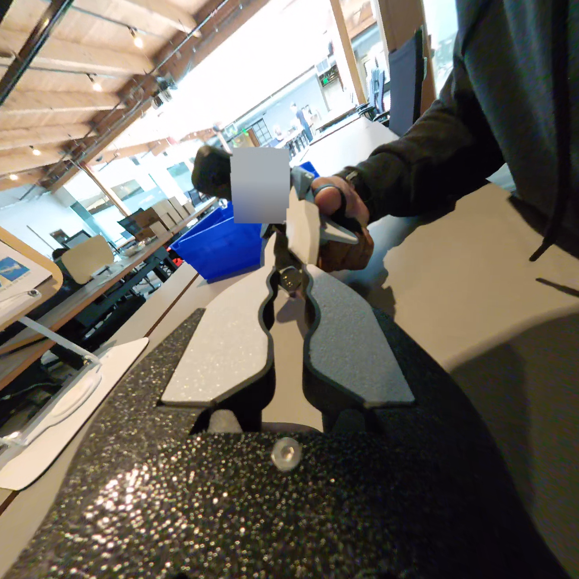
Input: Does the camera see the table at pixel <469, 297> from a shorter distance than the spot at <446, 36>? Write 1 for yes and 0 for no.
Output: 1
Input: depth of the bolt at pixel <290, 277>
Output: 0.5 ft
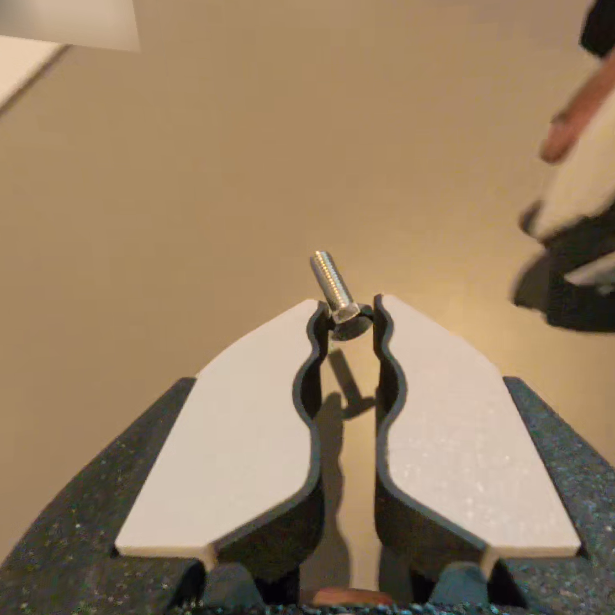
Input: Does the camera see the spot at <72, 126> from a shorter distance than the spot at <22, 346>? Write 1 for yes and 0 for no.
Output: 0
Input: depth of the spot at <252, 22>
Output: 1.0 ft
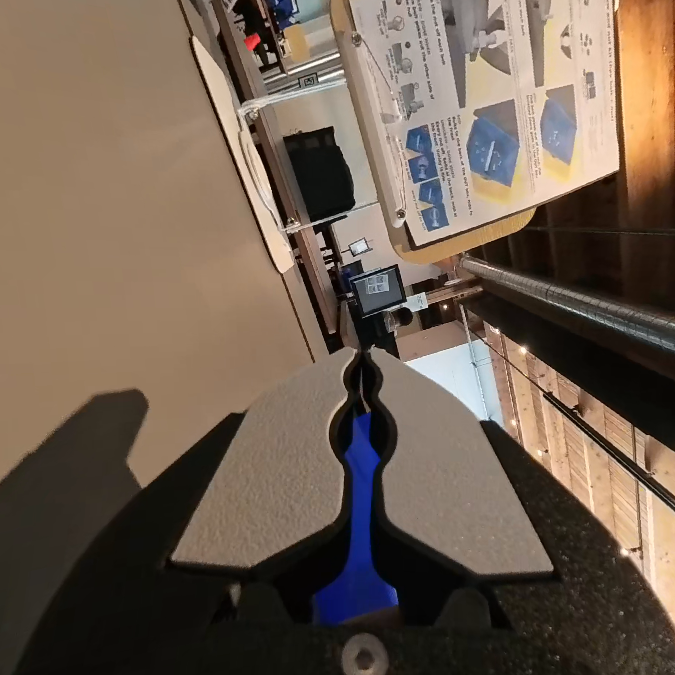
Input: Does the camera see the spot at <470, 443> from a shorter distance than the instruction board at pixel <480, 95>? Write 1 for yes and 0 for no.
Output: 1
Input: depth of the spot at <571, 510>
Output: 0.2 ft
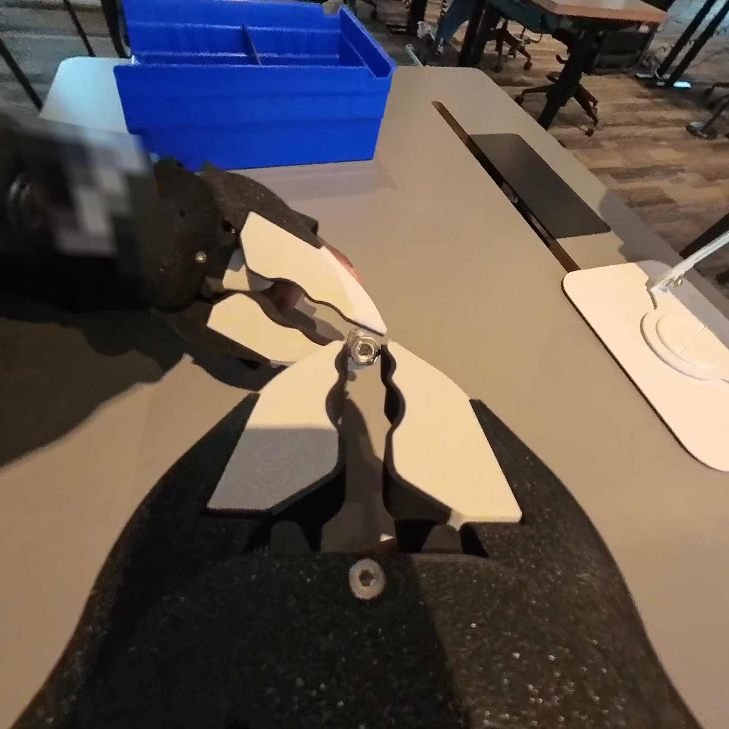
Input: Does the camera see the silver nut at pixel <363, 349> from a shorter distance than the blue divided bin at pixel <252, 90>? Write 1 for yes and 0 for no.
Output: 1
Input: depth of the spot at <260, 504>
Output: 0.2 ft
